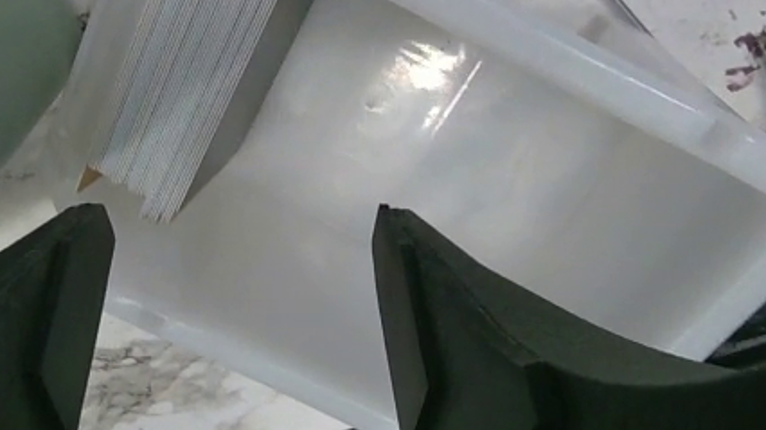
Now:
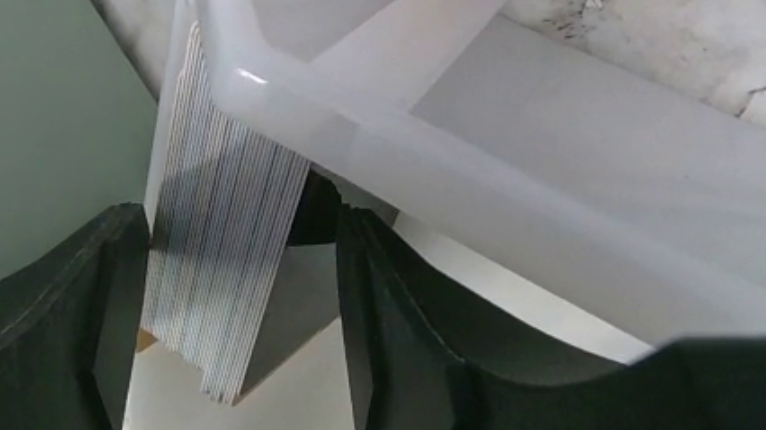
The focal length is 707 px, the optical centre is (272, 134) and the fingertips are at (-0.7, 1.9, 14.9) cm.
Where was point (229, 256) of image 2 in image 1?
[193, 81]
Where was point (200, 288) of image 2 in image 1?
[158, 117]
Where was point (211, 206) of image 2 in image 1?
[185, 37]
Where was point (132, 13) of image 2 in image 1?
out of view
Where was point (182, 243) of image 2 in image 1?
[148, 78]
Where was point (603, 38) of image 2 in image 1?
out of view
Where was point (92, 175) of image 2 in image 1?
[34, 41]
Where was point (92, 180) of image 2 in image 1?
[35, 45]
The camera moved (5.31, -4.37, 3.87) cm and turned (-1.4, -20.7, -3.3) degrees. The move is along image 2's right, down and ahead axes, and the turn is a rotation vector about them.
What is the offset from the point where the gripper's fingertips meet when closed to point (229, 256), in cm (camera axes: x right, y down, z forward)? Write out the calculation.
In image 1: (193, 81)
Lens distortion: small
With the camera's turn undone = (193, 81) rotated by (1.4, 20.7, 3.3) degrees = (456, 65)
Disparity in x = 456 - 229 = 227 px
Pixels from centre = 456 - 272 = 184 px
Depth = (focal length * move right - pixels from centre * move ahead) / disparity = (707 * 5.31 - 184 * 3.87) / 227 = (3754.17 - 712.08) / 227 = 3042.09 / 227 = 13.4 cm
Right of the camera = (x - centre x) * depth / focal length = (229 - 272) * 13.4 / 707 = -0.8 cm
Down from the camera = (y - centre y) * depth / focal length = (256 - 134) * 13.4 / 707 = 2.3 cm
Offset = (right, down, depth) - fingertips = (-0.8, 2.3, 13.4) - (-0.7, 1.9, 14.9) = (-0.1, 0.4, -1.5) cm
Between the fingers? yes
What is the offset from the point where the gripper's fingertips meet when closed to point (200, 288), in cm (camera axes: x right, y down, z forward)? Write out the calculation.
In image 1: (158, 117)
Lens distortion: small
With the camera's turn undone = (158, 117) rotated by (1.4, 20.7, 3.3) degrees = (418, 100)
Disparity in x = 418 - 200 = 218 px
Pixels from centre = 418 - 272 = 146 px
Depth = (focal length * move right - pixels from centre * move ahead) / disparity = (707 * 5.31 - 146 * 3.87) / 218 = (3754.17 - 565.02) / 218 = 3189.15 / 218 = 14.6 cm
Right of the camera = (x - centre x) * depth / focal length = (200 - 272) * 14.6 / 707 = -1.5 cm
Down from the camera = (y - centre y) * depth / focal length = (288 - 134) * 14.6 / 707 = 3.2 cm
Offset = (right, down, depth) - fingertips = (-1.5, 3.2, 14.6) - (-0.7, 1.9, 14.9) = (-0.8, 1.3, -0.3) cm
Between the fingers? yes
